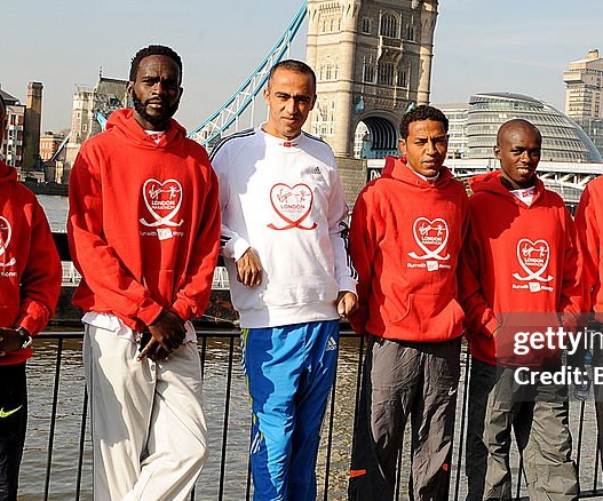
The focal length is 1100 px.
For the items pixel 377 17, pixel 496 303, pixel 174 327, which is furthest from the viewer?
pixel 377 17

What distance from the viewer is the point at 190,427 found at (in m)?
3.18

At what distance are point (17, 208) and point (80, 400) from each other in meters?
9.45

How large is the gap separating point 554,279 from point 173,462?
1.45 meters

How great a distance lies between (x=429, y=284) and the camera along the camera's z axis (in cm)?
357

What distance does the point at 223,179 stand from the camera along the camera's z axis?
3373 millimetres

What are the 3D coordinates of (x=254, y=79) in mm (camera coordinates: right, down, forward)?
(-3086, -11283, 72378)

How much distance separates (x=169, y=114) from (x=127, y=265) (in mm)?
456

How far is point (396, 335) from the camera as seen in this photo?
3.56 m

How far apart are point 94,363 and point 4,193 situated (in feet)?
1.74

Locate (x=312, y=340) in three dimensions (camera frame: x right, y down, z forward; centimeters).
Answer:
(4, 27, 333)

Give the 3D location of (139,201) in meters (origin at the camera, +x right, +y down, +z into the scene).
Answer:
(-0.45, -0.14, 3.11)

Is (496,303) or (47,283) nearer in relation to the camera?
(47,283)

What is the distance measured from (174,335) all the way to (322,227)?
1.91ft

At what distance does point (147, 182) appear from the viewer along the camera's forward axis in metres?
3.11

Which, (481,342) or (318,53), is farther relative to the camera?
(318,53)

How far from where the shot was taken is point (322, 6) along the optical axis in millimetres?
69327

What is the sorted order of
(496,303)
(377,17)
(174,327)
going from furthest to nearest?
(377,17) > (496,303) > (174,327)

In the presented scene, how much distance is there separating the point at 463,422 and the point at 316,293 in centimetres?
111

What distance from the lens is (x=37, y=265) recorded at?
3.10m

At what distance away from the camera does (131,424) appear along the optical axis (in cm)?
317

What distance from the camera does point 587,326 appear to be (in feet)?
12.7
